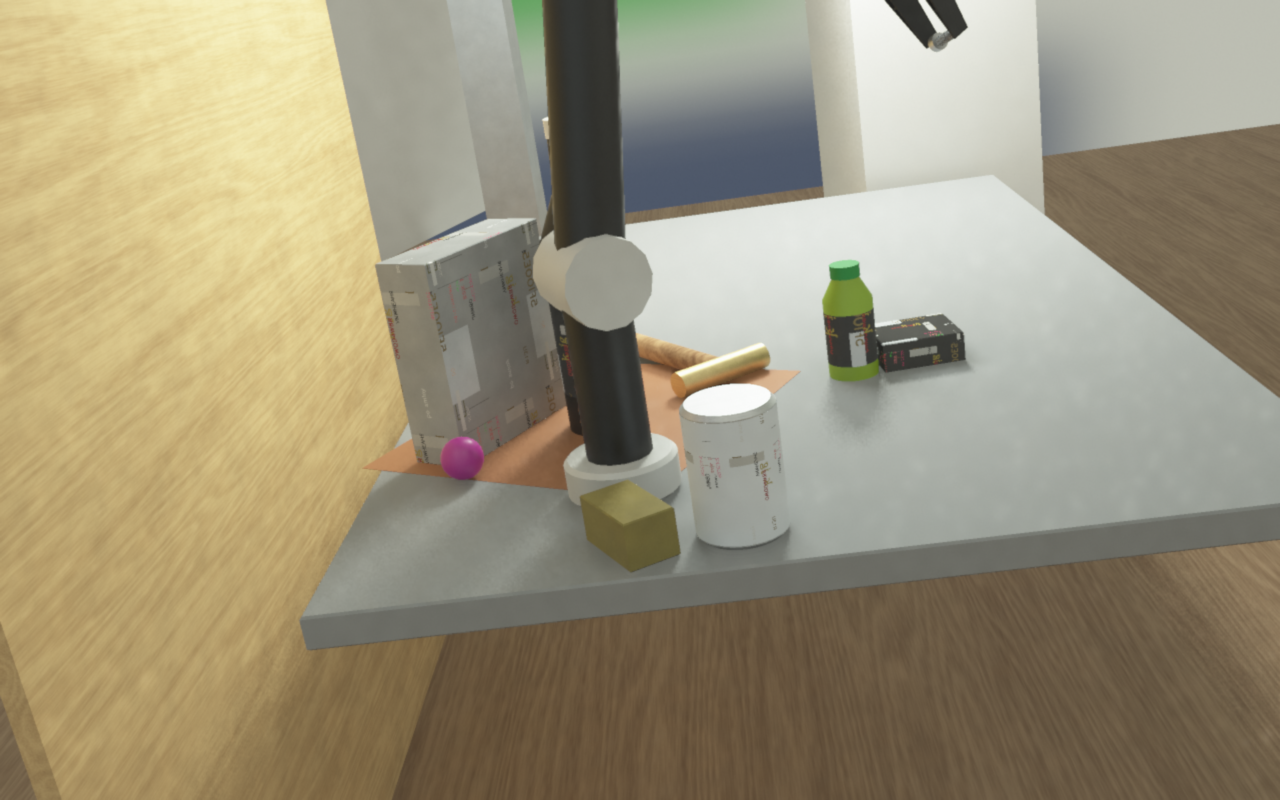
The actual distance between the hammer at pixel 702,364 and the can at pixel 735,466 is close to 0.4 m.
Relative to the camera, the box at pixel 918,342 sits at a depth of 1.3 m.
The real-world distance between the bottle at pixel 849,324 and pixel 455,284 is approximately 0.4 m.
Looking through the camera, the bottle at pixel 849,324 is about 1.3 m away.
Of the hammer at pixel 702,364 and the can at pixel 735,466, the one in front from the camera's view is the can.
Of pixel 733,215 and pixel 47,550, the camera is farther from pixel 733,215.
